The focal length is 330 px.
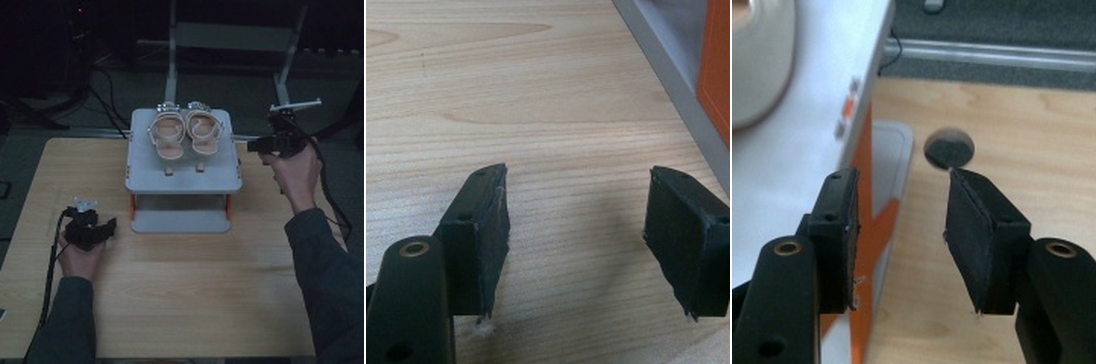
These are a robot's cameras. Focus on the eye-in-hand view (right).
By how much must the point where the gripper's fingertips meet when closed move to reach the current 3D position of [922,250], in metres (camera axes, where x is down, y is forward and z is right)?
(0.055, 0.184, 0.013)

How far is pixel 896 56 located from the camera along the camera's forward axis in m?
1.197

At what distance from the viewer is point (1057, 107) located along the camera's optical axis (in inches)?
13.71

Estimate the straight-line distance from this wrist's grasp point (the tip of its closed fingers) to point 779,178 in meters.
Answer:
0.065

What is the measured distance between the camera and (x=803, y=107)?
159 mm

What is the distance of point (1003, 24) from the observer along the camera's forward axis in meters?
1.222

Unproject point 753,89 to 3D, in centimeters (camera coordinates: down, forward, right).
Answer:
(-4.2, 14.2, -7.3)

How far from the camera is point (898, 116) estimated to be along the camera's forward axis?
35.8cm

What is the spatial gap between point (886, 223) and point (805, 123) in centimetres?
14.9

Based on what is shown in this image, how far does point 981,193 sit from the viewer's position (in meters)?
0.090

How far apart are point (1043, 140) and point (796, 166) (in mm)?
259

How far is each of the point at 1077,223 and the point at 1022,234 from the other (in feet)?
0.818

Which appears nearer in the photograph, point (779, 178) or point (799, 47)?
point (779, 178)

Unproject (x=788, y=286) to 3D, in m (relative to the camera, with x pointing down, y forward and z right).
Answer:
(0.019, 0.056, -0.022)

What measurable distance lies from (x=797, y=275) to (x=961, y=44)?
49.56 inches

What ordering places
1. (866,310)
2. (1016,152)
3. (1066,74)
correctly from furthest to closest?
(1066,74) > (1016,152) > (866,310)

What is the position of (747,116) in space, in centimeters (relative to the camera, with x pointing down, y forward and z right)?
(-3.1, 14.4, -7.7)

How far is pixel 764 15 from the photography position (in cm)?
14.1

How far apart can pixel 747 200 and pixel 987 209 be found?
11.2 centimetres

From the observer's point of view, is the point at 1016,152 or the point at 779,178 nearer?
the point at 779,178

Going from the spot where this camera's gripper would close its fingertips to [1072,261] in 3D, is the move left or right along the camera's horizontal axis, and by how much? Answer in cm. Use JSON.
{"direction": "right", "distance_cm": 3.7}

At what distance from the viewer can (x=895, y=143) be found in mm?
339

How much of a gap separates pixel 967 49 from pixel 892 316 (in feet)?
3.593

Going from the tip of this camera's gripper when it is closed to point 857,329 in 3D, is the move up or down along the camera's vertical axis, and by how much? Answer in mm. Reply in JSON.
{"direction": "down", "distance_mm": 97}

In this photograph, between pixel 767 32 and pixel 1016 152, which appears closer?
pixel 767 32

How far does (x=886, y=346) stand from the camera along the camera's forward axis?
266 mm

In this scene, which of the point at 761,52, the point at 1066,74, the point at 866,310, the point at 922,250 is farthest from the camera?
the point at 1066,74
